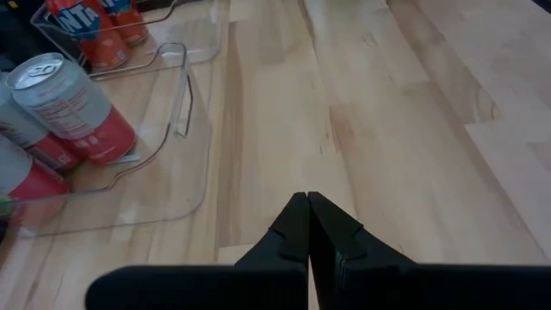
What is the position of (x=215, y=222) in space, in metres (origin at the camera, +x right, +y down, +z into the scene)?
(-0.063, 0.066, 0.283)

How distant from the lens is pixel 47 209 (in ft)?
1.002

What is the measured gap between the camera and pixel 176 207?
30.0cm

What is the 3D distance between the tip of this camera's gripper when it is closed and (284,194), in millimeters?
182

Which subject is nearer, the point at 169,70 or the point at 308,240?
the point at 308,240

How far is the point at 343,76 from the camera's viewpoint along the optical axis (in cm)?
38.4

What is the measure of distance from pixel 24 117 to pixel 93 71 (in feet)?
0.740

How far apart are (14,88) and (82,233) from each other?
0.158 m

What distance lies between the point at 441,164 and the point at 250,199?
0.653 ft

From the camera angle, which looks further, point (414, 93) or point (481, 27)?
point (481, 27)

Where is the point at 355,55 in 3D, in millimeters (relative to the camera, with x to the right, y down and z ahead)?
(114, -149, 406)

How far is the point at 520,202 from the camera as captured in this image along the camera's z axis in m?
0.249

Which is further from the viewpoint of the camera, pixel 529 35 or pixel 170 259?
pixel 529 35

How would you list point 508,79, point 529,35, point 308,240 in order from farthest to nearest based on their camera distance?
point 529,35
point 508,79
point 308,240

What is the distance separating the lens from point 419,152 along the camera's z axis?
0.967ft

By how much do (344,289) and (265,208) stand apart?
0.227 meters

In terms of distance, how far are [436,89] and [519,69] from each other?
0.107 metres

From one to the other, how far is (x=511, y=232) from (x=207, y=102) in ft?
1.203

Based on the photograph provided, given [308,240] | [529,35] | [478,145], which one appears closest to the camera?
[308,240]

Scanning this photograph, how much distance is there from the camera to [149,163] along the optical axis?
34.3 cm

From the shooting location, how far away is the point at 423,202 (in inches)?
10.34

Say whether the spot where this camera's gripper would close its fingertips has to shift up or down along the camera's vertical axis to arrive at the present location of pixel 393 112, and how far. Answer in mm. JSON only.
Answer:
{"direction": "up", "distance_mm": 74}

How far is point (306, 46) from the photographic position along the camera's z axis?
1.434 ft

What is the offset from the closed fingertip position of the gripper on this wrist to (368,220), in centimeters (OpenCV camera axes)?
(7.5, 4.0, 15.1)

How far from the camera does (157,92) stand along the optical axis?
1.395 feet

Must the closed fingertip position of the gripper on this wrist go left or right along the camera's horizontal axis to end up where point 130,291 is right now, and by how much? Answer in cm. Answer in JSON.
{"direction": "left", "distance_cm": 2.9}

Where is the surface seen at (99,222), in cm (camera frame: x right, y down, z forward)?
(-19.6, 7.1, 30.3)
